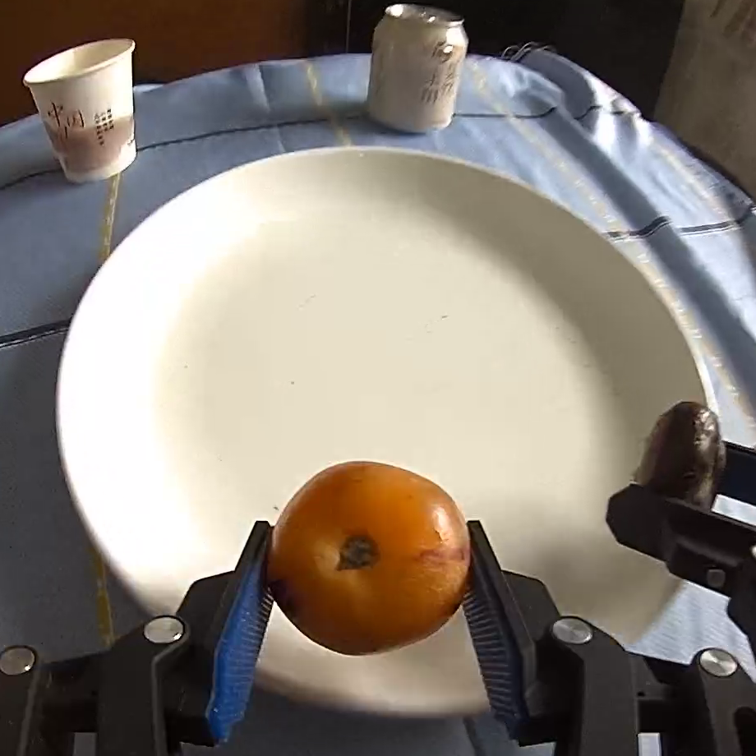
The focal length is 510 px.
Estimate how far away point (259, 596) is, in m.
0.097
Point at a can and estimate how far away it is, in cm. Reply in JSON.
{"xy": [421, 45], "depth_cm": 26.8}
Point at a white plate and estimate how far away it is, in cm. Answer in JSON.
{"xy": [306, 312], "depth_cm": 21.6}
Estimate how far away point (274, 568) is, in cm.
9.9
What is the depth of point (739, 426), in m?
0.217
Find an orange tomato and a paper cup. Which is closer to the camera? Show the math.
Orange tomato: pixel (371, 546), depth ~ 9.4 cm
Paper cup: pixel (83, 86), depth ~ 21.5 cm
Compare the depths: 9.4 < 21.5
Closer: orange tomato
